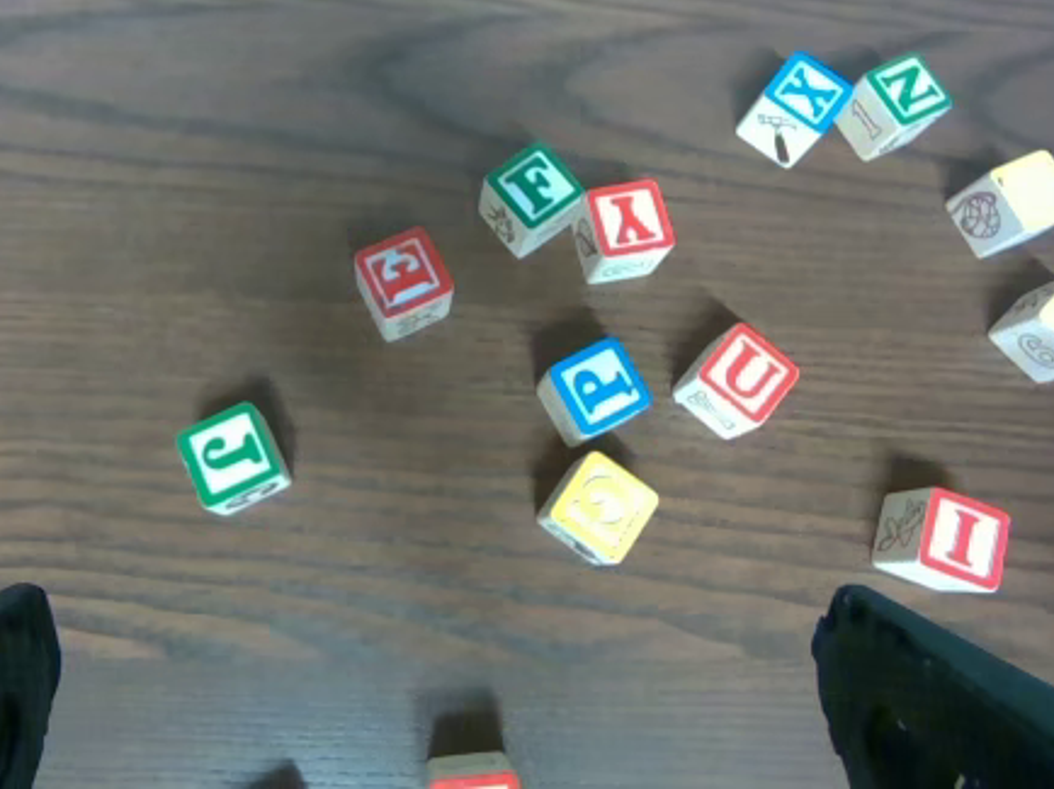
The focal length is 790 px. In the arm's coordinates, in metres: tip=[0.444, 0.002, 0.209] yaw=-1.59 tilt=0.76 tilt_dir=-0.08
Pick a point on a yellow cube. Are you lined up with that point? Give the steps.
Yellow cube: pixel (596, 513)
Where the gripper would land if lowered straight down: (394, 610)
Gap right in the picture ≈ 0.070 m
Gap up in the picture ≈ 0.033 m
Picture right, in the arm's axes = (cos(yaw), sin(yaw)) = (cos(-1.59), sin(-1.59)) = (-0.019, -1.000)
Picture up, in the arm's axes = (-sin(yaw), cos(yaw)) = (1.000, -0.019)
Move = gap right * picture right + gap up * picture up = 0.070 * (-0.019, -1.000) + 0.033 * (1.000, -0.019) = (0.032, -0.071) m
Target = tip + move = (0.444, 0.002) + (0.032, -0.071) = (0.476, -0.069) m
Distance to move = sqrt(0.032^2 + (-0.071)^2) = 0.078 m
Lined up (within 0.02 m)? 0.078 >= 0.02, so no
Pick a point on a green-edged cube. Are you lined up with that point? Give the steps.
Green-edged cube: pixel (530, 195)
Where the gripper would land if lowered straight down: (394, 610)
Gap right in the picture ≈ 0.050 m
Gap up in the picture ≈ 0.158 m
Picture right, in the arm's axes = (cos(yaw), sin(yaw)) = (cos(-1.59), sin(-1.59)) = (-0.019, -1.000)
Picture up, in the arm's axes = (-sin(yaw), cos(yaw)) = (1.000, -0.019)
Move = gap right * picture right + gap up * picture up = 0.050 * (-0.019, -1.000) + 0.158 * (1.000, -0.019) = (0.157, -0.053) m
Target = tip + move = (0.444, 0.002) + (0.157, -0.053) = (0.601, -0.051) m
Distance to move = sqrt(0.157^2 + (-0.053)^2) = 0.166 m
Lined up (within 0.02 m)? 0.166 >= 0.02, so no
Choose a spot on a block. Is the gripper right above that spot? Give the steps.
Block: pixel (941, 542)
Where the gripper would land if lowered straight down: (394, 610)
Gap right in the picture ≈ 0.198 m
Gap up in the picture ≈ 0.024 m
Picture right, in the arm's axes = (cos(yaw), sin(yaw)) = (cos(-1.59), sin(-1.59)) = (-0.019, -1.000)
Picture up, in the arm's axes = (-sin(yaw), cos(yaw)) = (1.000, -0.019)
Move = gap right * picture right + gap up * picture up = 0.198 * (-0.019, -1.000) + 0.024 * (1.000, -0.019) = (0.020, -0.198) m
Target = tip + move = (0.444, 0.002) + (0.020, -0.198) = (0.464, -0.196) m
Distance to move = sqrt(0.020^2 + (-0.198)^2) = 0.199 m
Lined up (within 0.02 m)? 0.199 >= 0.02, so no
